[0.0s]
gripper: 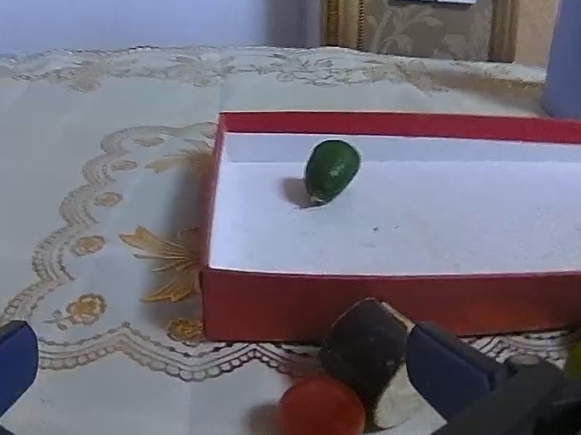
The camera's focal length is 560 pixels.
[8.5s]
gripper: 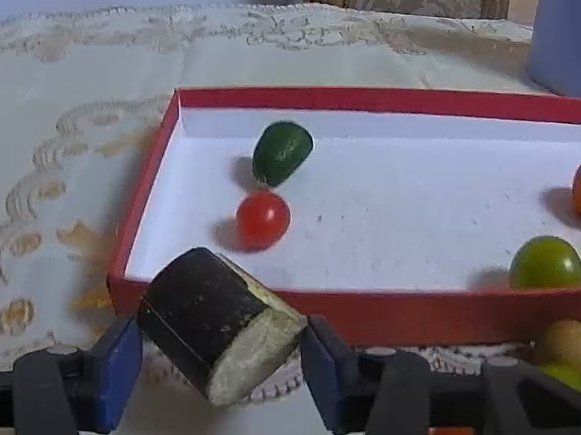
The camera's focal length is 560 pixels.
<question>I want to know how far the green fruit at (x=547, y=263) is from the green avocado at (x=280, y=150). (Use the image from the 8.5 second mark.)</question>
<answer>15.3cm or so.</answer>
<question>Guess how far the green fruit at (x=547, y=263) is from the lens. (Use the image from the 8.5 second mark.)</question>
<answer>Its depth is about 20.9cm.</answer>
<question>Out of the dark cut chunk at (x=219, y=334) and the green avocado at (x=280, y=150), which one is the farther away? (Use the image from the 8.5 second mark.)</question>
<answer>The green avocado is further away.</answer>
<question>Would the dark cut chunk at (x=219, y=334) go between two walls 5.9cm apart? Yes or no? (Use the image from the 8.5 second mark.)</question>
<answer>Yes</answer>
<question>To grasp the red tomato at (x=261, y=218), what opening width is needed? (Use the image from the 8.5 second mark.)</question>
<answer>roughly 2.7cm</answer>
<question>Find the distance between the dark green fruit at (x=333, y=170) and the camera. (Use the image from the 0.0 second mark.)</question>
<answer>It's roughly 31.8cm from the lens.</answer>
